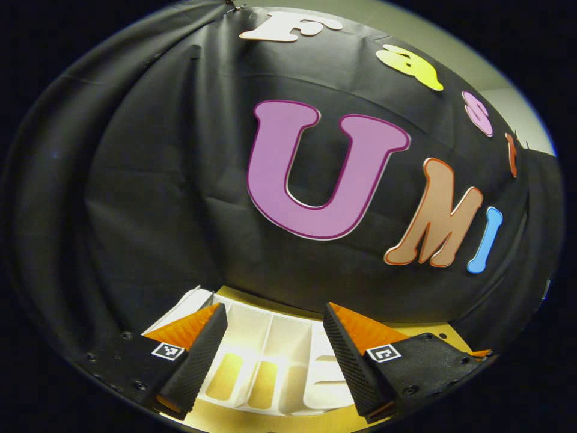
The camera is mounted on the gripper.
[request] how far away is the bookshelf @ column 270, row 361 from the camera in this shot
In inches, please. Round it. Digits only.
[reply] 12
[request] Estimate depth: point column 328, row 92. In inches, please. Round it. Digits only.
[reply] 13
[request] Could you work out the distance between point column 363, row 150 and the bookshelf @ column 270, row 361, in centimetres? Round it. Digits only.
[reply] 53
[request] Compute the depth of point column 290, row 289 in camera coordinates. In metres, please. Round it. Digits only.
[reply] 0.50
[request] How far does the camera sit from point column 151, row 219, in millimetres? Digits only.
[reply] 410
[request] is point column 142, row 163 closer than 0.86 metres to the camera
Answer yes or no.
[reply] yes
